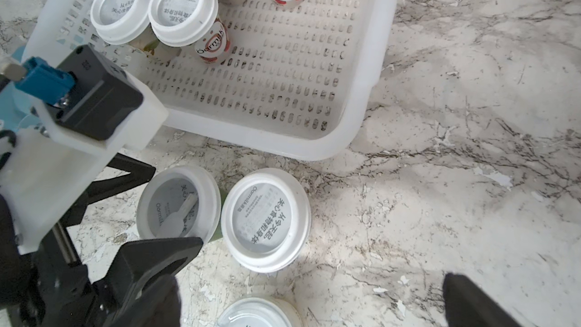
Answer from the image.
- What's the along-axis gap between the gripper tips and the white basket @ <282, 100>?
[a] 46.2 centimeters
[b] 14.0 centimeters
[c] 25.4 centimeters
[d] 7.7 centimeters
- [c] 25.4 centimeters
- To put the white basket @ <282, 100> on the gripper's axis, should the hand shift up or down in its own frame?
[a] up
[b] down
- [b] down
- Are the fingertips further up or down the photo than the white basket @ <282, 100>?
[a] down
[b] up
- [a] down
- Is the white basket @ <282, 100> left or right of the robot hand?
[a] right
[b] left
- [b] left
